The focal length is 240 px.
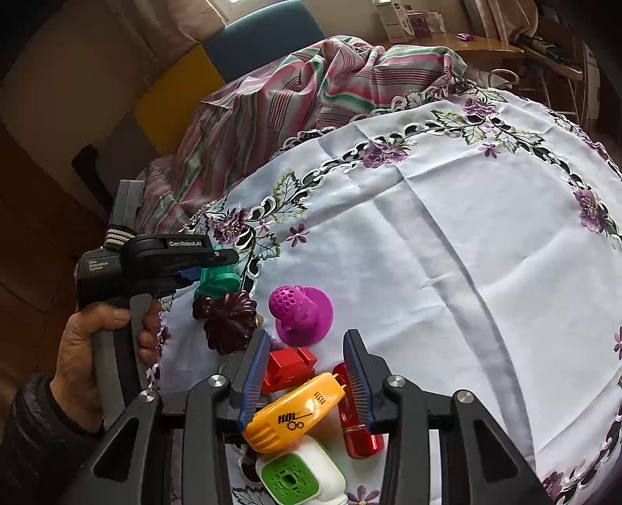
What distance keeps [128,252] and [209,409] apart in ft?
0.452

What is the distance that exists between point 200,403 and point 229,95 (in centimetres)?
68.2

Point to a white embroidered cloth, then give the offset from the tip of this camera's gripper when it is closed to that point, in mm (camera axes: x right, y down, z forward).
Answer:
[447, 253], offset (120, -52, 49)

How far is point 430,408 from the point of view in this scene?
6.7 centimetres

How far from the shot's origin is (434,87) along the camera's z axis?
26.9cm

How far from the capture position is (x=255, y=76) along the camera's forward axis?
0.492 metres

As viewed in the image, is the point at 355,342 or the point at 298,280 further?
the point at 298,280

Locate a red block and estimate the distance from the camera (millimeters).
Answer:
[286, 367], 152 millimeters

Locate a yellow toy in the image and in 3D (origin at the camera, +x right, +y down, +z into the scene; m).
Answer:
(296, 414), at (-0.006, 0.085, 0.125)

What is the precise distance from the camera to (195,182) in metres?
0.556

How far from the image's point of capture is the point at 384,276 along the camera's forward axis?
0.650 feet

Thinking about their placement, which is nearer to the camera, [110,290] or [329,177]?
[110,290]

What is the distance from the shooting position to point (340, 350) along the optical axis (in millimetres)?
184

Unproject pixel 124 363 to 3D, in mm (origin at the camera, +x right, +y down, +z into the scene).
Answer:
(-136, 69, 132)

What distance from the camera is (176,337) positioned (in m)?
0.273

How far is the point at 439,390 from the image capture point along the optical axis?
0.438 feet

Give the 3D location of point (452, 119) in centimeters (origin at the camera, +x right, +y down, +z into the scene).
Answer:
(21.2, -22.0, 24.5)

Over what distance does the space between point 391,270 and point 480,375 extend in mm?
117

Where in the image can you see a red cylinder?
[356, 424]

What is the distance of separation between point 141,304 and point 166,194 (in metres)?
0.527

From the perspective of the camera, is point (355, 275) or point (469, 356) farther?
point (355, 275)
